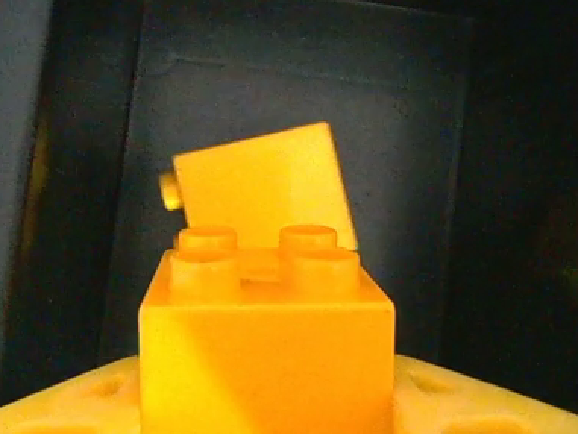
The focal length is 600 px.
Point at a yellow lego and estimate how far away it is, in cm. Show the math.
Position in the image: (267, 392)
Edge pixels: (140, 376), (392, 376)
Apparent span = 392 - 140 = 252 px
Physical span: about 3.1 cm
Distance from the camera = focal length * physical span / apparent span = 600 * 3.1 / 252 = 7.4 cm
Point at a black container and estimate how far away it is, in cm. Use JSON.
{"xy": [14, 179], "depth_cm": 9.8}
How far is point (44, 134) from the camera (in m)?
0.10
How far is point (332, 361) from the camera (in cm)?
7.5
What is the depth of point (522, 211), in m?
0.14
